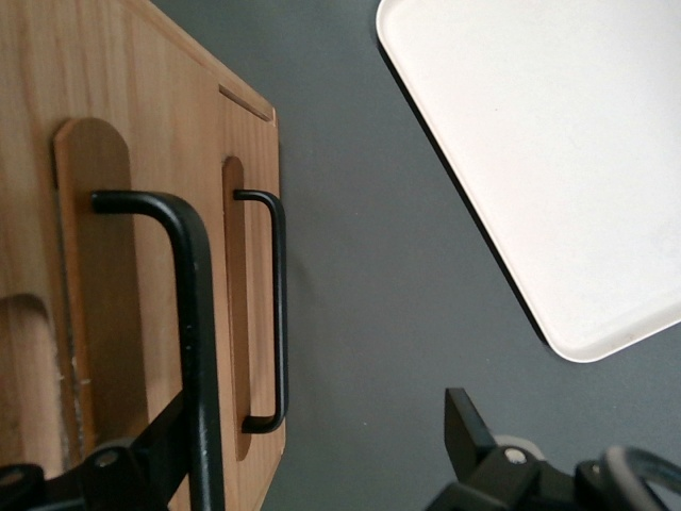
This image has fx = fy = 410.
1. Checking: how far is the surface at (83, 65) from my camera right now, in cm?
13.4 centimeters
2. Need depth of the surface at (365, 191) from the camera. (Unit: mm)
387 millimeters
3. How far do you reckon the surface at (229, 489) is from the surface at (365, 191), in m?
0.263 meters
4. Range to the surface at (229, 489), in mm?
266 millimeters
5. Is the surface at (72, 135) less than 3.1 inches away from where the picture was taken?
no
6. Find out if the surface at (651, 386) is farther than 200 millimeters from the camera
yes
